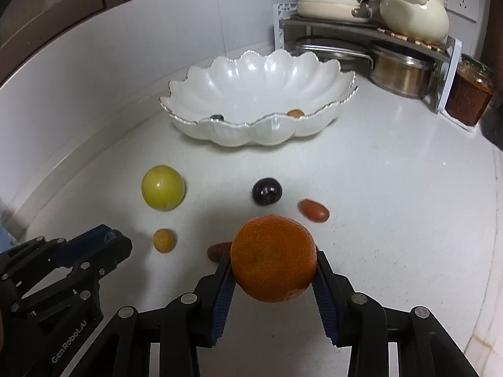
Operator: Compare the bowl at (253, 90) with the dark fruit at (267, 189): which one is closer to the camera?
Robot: Going with the dark fruit.
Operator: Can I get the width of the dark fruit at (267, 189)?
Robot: Probably around 2.8 cm.
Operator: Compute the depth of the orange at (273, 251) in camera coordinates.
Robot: Estimated at 9.3 cm.
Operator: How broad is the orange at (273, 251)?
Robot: About 3.9 cm, judging by the image.
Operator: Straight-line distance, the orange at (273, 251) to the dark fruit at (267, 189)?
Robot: Somewhere around 11.4 cm.
